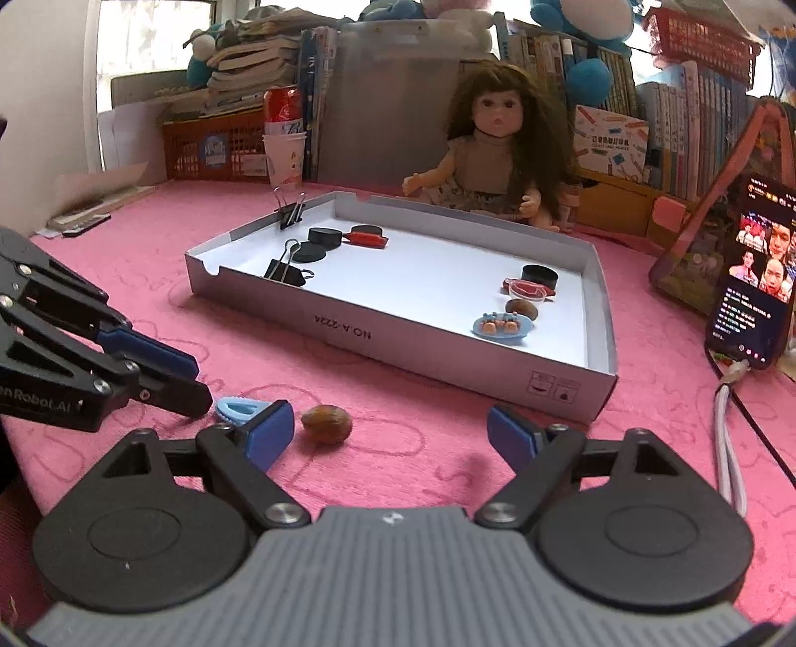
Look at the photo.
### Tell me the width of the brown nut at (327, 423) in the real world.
0.9 inches

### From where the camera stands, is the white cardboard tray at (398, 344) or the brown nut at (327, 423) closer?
the brown nut

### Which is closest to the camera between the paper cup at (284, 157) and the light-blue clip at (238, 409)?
the light-blue clip

